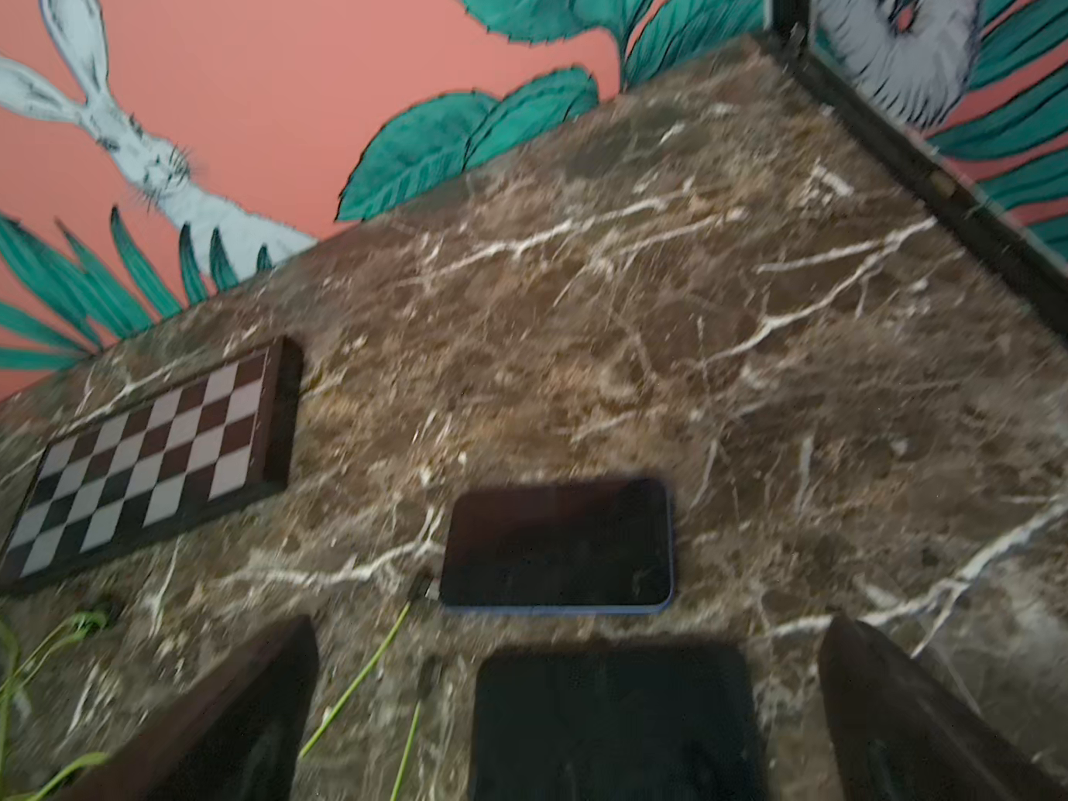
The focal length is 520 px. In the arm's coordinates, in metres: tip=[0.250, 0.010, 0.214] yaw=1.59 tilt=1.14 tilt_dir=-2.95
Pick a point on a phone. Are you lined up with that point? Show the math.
Phone: pixel (556, 547)
Going straight down, the gripper lands at: (711, 721)
Gap right in the image ≈ -0.078 m
Gap up in the image ≈ 0.084 m
Image right, in the arm's axes = (cos(yaw), sin(yaw)) = (cos(1.59), sin(1.59)) = (-0.019, 1.000)
Image up, in the arm's axes = (-sin(yaw), cos(yaw)) = (-1.000, -0.019)
Move = gap right × image right + gap up × image up = -0.078 × (-0.019, 1.000) + 0.084 × (-1.000, -0.019) = (-0.083, -0.080) m
Goal = tip + move = (0.250, 0.010) + (-0.083, -0.080) = (0.167, -0.070) m
Length of the move = √((-0.083)² + (-0.080)²) = 0.115 m
Lined up (within 0.02 m)? 0.115 ≥ 0.02, so no
